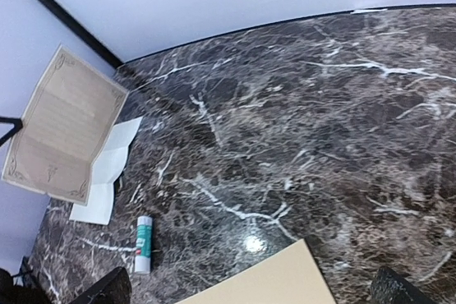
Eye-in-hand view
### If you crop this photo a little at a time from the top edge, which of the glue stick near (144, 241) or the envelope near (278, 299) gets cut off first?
the glue stick

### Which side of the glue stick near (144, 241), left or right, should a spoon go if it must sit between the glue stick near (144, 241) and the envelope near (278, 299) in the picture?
right

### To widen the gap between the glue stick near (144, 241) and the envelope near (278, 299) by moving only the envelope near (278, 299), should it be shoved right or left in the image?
right

